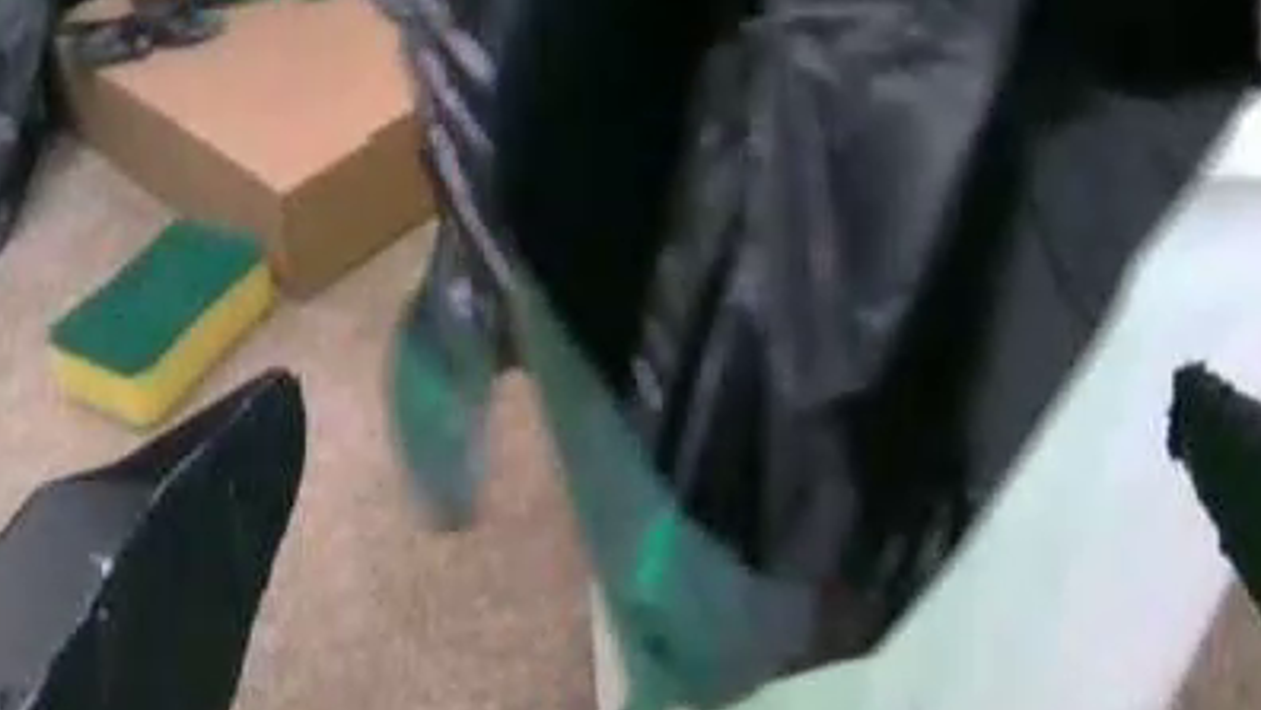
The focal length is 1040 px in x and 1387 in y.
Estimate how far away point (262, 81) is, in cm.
67.5
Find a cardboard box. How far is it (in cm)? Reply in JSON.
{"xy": [272, 132], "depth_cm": 63.4}
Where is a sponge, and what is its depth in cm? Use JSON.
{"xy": [138, 345], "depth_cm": 54.6}
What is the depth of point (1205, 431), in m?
0.117
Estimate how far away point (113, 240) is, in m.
0.649
